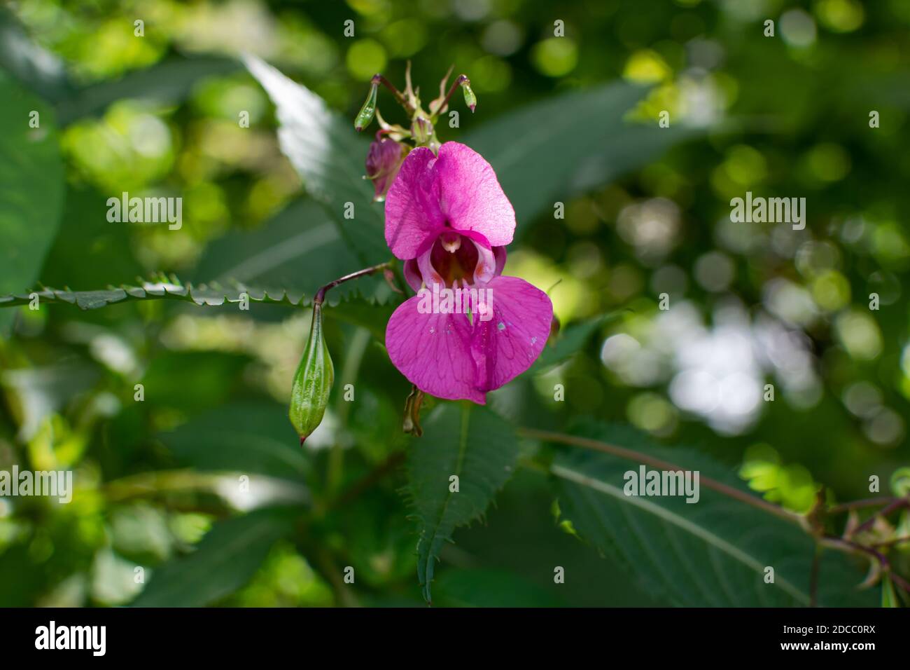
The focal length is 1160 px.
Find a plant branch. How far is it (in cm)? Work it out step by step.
Location: (663, 466)
Edge pixels: (521, 427), (801, 518)
Apparent span = √((801 - 521)² + (518 - 427)²) = 294 px
Physical span ≈ 6.5 cm
Depth = focal length · physical span / apparent span = 1160 · 6.5 / 294 = 25.6 cm
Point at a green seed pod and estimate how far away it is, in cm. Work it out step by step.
Location: (311, 381)
Edge pixels: (302, 443), (320, 303)
Apparent span = √((320 - 302)² + (443 - 303)²) = 141 px
Physical span ≈ 2.3 cm
Depth = focal length · physical span / apparent span = 1160 · 2.3 / 141 = 18.9 cm
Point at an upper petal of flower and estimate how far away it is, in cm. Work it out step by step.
Location: (446, 200)
Edge pixels: (386, 207), (505, 194)
Apparent span = √((505 - 386)² + (207 - 194)²) = 120 px
Physical span ≈ 2.1 cm
Depth = focal length · physical span / apparent span = 1160 · 2.1 / 120 = 20.3 cm
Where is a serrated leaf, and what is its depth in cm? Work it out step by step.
Location: (694, 533)
Edge pixels: (551, 470), (868, 605)
Apparent span = √((868 - 551)² + (605 - 470)²) = 345 px
Physical span ≈ 7.6 cm
Depth = focal length · physical span / apparent span = 1160 · 7.6 / 345 = 25.6 cm
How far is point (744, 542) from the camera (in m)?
0.256
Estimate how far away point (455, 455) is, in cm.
22.6
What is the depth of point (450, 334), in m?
0.200
